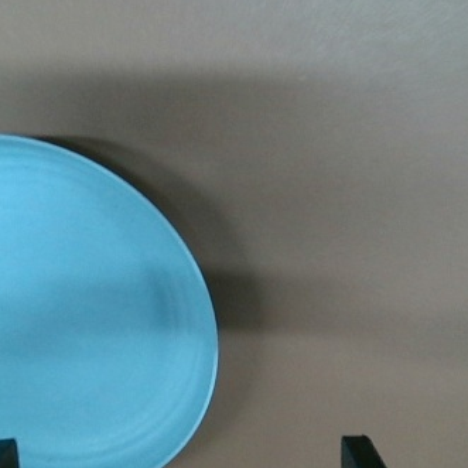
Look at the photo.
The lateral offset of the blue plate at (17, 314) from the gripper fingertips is 93 mm left.
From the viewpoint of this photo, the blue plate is 286 mm away.
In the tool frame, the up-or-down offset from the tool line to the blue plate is 9 mm up.
